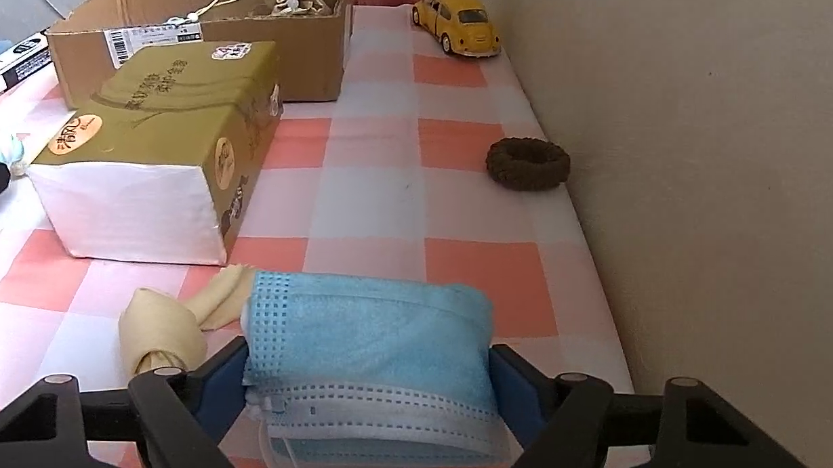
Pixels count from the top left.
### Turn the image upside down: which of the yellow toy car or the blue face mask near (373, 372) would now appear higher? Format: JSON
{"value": "the blue face mask"}

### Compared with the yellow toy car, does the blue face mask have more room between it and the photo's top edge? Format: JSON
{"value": "yes"}

